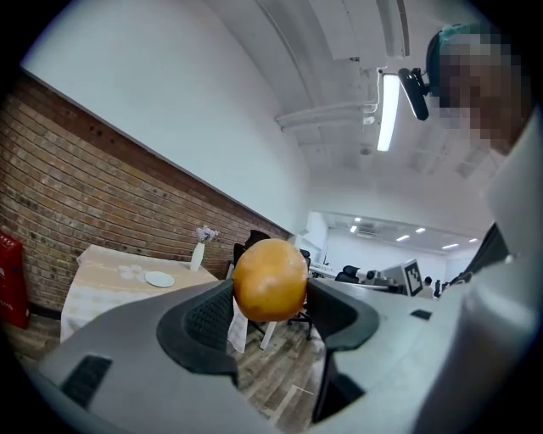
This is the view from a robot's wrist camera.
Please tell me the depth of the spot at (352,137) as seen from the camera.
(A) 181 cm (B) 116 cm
(A) 181 cm
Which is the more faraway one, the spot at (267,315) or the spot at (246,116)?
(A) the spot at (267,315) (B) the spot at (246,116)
(B) the spot at (246,116)
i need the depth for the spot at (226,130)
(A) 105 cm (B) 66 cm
(A) 105 cm
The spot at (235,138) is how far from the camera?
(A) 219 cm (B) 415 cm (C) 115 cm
(C) 115 cm
